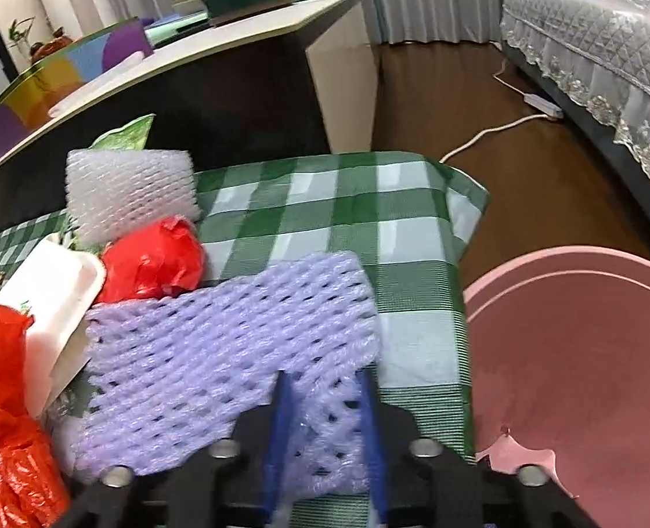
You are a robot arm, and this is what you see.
What depth would a depth sensor at the camera report for the point at x=490, y=337?

That's 8.3 in.

Quick one: depth of the point at x=329, y=365?

Somewhere near 4.9 in.

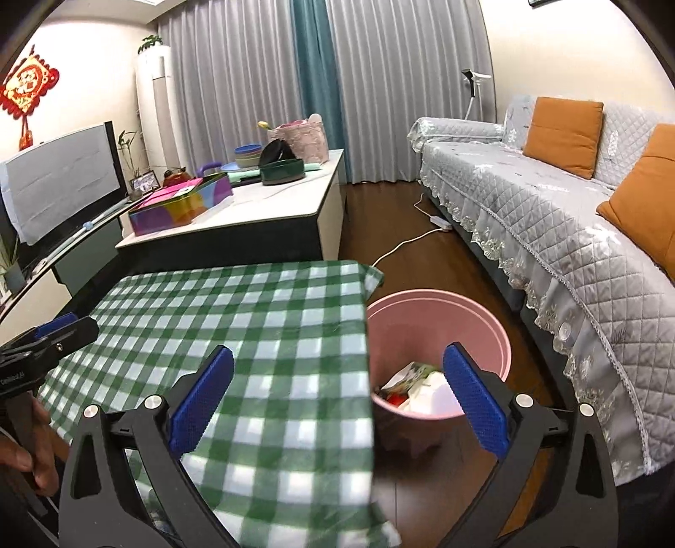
What depth would a depth sensor at the camera report for the point at x=301, y=94?

That's 70.2 in.

Quick one: depth of the point at x=470, y=340?

Somewhere near 16.2 in.

